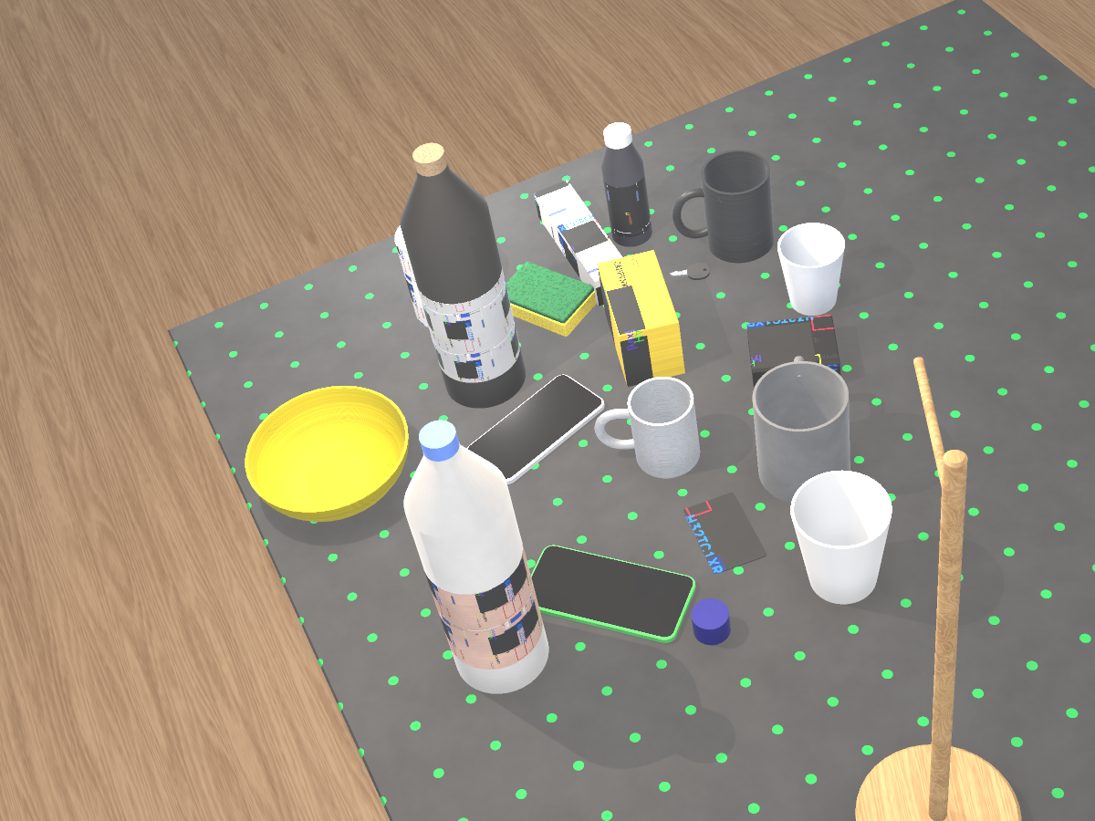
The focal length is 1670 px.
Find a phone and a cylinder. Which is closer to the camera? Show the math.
Phone: at (537, 427), depth ~ 172.7 cm
Cylinder: at (711, 621), depth ~ 151.3 cm
Compare the depths: 151.3 < 172.7
Closer to the camera: cylinder
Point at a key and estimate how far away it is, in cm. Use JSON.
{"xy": [694, 271], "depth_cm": 185.7}
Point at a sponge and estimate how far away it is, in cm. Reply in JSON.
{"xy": [549, 298], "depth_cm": 182.7}
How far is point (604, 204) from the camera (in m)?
1.961
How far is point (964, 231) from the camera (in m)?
1.841
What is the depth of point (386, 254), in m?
1.959
